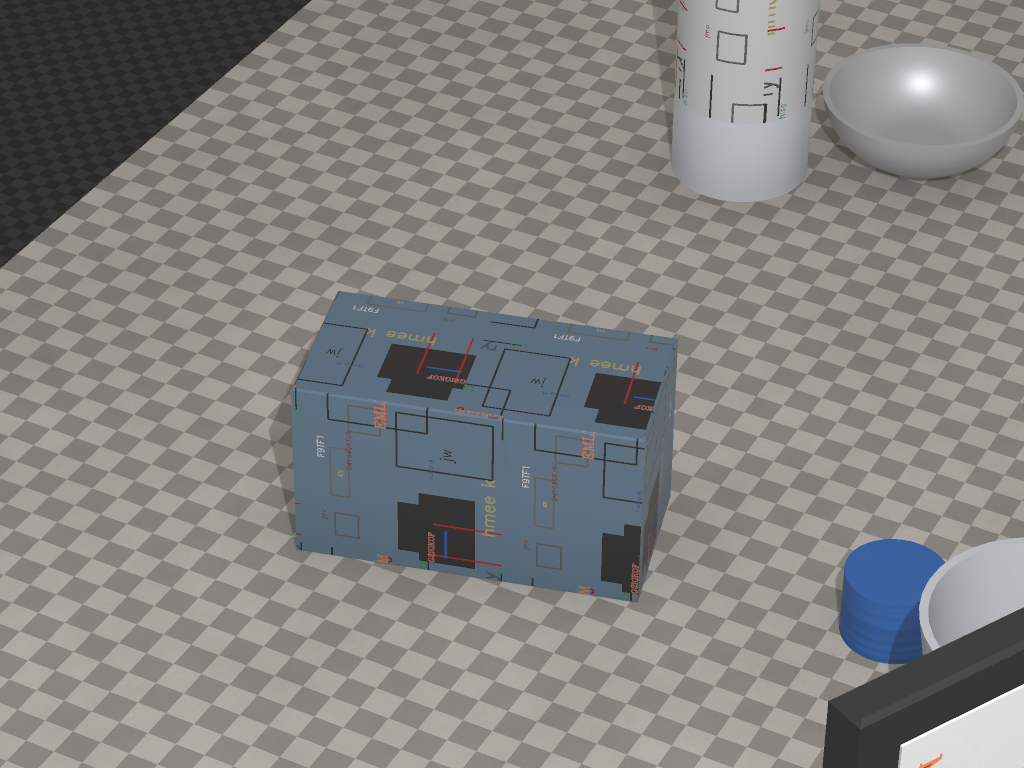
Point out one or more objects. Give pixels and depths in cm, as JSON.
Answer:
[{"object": "bowl", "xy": [922, 108], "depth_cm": 147.7}]

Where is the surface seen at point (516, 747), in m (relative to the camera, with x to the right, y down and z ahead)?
(0.002, 0.127, 1.149)

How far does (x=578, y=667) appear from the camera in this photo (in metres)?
1.183

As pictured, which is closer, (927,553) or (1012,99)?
(927,553)

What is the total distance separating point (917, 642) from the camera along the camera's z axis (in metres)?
1.181

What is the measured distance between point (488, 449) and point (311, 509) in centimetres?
7.8

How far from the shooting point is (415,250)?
4.575 feet

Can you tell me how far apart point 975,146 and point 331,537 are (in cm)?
36.1

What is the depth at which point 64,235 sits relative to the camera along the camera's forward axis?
4.597 ft

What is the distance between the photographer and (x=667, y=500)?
1254 mm

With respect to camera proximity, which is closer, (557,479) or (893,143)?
(557,479)

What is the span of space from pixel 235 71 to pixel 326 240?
0.477ft

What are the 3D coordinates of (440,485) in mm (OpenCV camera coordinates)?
(-26, 37, 1199)

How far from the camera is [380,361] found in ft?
3.945

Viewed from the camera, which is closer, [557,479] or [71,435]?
[557,479]

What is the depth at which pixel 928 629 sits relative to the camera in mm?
1070

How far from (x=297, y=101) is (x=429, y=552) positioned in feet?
1.106

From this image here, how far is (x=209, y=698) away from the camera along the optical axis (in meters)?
1.168
